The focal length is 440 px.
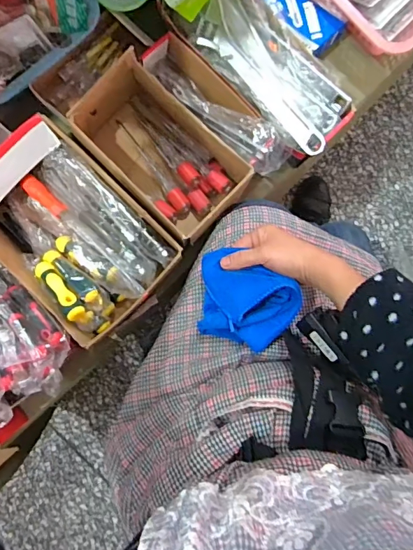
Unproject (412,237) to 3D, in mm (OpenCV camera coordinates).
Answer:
(523, -96, 1115)

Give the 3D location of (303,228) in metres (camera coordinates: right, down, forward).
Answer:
(0.131, -0.062, 0.591)

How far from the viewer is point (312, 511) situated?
28.4 centimetres

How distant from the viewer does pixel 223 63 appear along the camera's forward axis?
0.61 metres

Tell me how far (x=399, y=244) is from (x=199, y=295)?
75.9 cm

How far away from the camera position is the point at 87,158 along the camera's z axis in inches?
23.02

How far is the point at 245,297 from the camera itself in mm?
500

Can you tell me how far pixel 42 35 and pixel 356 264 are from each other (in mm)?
521

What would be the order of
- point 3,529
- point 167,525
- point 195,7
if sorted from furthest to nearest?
point 3,529, point 195,7, point 167,525

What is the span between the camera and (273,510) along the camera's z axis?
28.5 centimetres

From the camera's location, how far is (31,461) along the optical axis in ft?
3.48

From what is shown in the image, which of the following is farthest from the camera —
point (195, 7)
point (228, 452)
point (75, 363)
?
point (75, 363)

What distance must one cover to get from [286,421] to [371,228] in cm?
80.1

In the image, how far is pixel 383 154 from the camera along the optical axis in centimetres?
111.3

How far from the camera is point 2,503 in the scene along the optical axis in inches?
41.01

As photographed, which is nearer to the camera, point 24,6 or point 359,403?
point 359,403

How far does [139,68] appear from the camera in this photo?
594mm

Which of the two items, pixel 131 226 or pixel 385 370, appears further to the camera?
pixel 131 226

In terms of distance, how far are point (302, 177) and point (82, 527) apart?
3.327 feet

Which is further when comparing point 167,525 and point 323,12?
point 323,12

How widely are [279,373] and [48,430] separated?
78.4cm

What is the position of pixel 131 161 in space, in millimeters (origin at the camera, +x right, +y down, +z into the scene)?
(-113, -171, 656)

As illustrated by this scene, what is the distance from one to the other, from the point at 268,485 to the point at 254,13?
584mm
